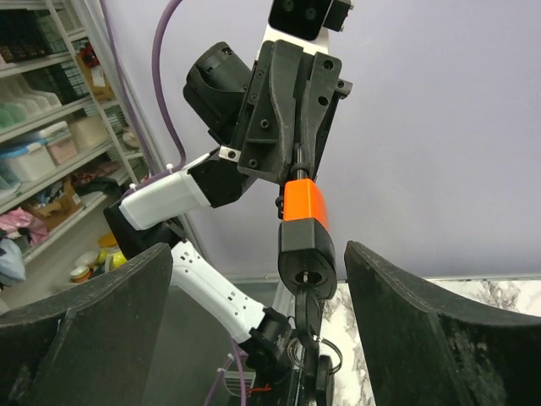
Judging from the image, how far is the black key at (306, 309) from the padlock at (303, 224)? 33 millimeters
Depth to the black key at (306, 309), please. 124 millimeters
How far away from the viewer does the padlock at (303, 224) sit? 136 millimeters
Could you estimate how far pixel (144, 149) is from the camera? 743 millimeters
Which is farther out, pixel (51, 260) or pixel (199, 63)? pixel (51, 260)
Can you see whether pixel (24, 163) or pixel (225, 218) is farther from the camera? pixel (24, 163)
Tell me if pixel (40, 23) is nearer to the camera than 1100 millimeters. no
